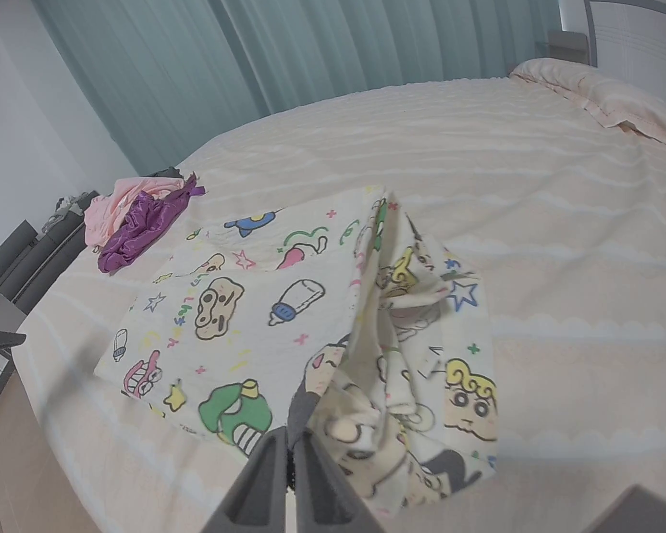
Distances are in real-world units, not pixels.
<question>How far from the spot at pixel (x=403, y=323) is the spot at pixel (x=301, y=278)? Roughly is fine.</question>
<answer>I'd say 73 mm.</answer>
<question>Find the distance between the spot at pixel (x=280, y=270) and the spot at pixel (x=124, y=472). Roughly is fine.</question>
<answer>Estimated: 206 mm.</answer>
<question>I want to know how far the spot at pixel (x=173, y=494) is from the spot at pixel (x=413, y=494). Roughly is fine.</question>
<answer>Approximately 150 mm.</answer>
<question>Is the spot at pixel (x=124, y=472) nearer the camera than the spot at pixel (x=413, y=494) is?</question>
<answer>No.</answer>
<question>Give the depth of the spot at pixel (x=403, y=323) relative to the camera. Roughly is fine.</question>
<answer>162 mm from the camera.</answer>
<question>what is distance of the spot at pixel (x=301, y=278) to the camera
Roughly is fine.</question>
<answer>About 152 mm.</answer>
<question>i need the depth for the spot at pixel (x=169, y=142)
Roughly is fine.</question>
<answer>1669 mm from the camera.</answer>
